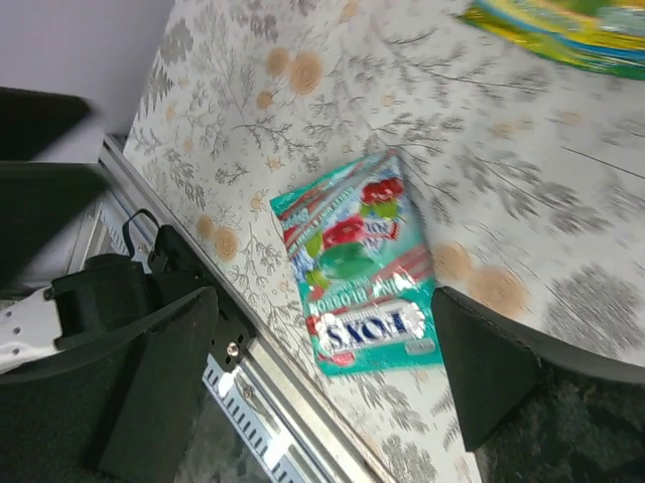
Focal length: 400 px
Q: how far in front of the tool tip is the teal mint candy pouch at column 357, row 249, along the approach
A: 0.122 m
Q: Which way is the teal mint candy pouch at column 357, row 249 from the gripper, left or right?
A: right
